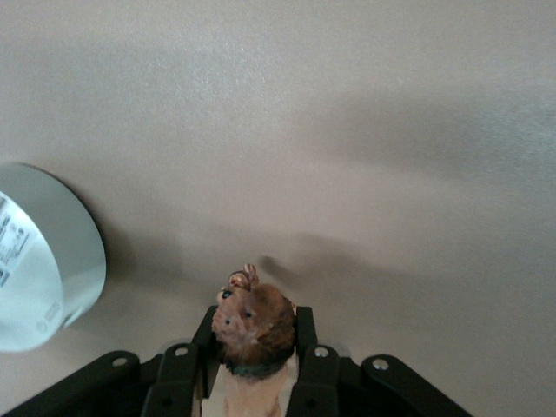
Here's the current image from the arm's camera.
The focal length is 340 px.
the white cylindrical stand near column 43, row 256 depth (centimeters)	18.7
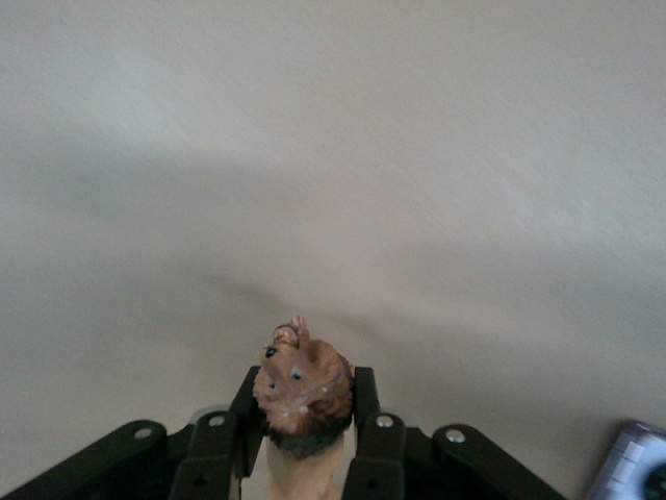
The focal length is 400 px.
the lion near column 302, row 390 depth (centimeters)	12.6
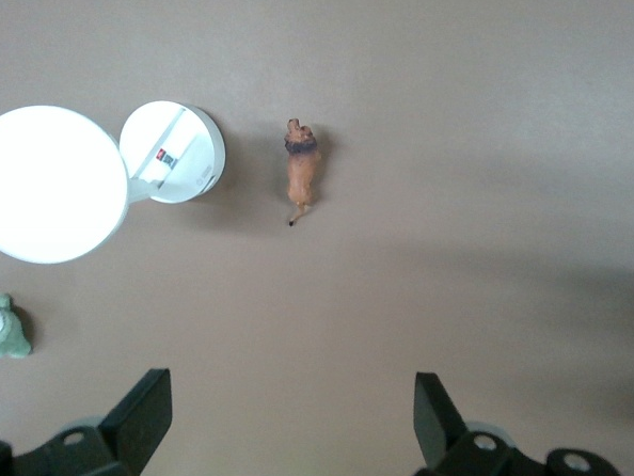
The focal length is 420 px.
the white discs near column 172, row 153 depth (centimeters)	48.3
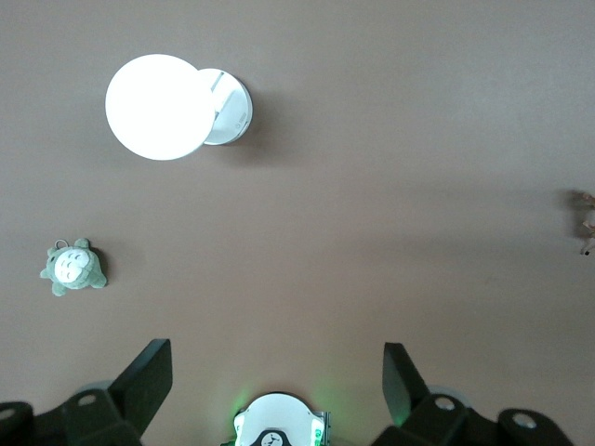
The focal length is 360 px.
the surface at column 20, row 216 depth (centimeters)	67.5
